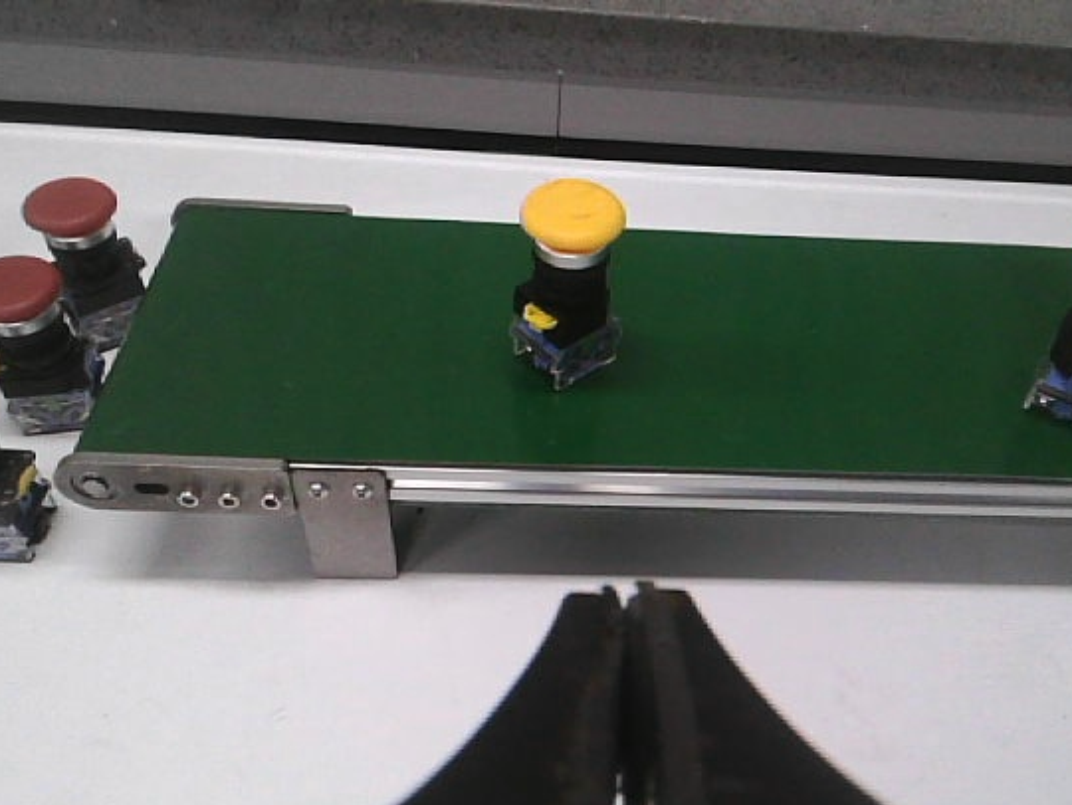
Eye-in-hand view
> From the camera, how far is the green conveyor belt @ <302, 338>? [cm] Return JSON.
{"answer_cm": 39.4}
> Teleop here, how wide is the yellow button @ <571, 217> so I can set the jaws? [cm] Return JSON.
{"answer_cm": 3.6}
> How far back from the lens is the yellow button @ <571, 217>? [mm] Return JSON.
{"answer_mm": 343}
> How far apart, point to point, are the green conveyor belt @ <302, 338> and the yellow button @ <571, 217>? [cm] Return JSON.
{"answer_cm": 12.9}
